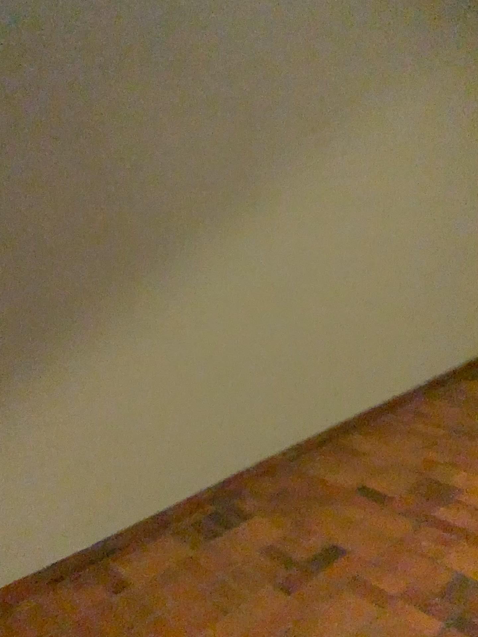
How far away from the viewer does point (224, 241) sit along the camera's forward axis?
9.02 feet

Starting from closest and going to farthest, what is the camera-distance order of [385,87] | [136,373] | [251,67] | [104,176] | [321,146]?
[104,176] → [136,373] → [251,67] → [321,146] → [385,87]

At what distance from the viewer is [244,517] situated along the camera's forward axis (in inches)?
106

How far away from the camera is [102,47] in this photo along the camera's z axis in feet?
7.12

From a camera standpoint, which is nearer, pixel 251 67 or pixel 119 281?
pixel 119 281

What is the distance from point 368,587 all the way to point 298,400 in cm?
131

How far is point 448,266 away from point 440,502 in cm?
183

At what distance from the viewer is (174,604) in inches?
84.4

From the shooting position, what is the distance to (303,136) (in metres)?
3.09

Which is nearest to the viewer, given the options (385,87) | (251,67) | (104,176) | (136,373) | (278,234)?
(104,176)

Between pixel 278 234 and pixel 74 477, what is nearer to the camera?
pixel 74 477

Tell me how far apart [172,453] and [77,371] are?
72cm

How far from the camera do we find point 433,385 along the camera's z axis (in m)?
4.15

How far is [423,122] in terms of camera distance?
3.64 m

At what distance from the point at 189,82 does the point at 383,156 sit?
1.56 metres

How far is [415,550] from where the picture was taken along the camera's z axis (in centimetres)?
238

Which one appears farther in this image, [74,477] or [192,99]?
[192,99]

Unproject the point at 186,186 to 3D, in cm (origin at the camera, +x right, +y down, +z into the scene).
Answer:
(-25, -61, 257)

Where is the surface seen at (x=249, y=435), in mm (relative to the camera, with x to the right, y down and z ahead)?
(64, 724, 3078)

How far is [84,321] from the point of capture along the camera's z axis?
2.30 metres

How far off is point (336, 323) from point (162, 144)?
1.66 meters

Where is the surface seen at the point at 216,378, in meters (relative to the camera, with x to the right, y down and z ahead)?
(-0.12, 0.36, 2.85)

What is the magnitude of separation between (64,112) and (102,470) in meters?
1.57
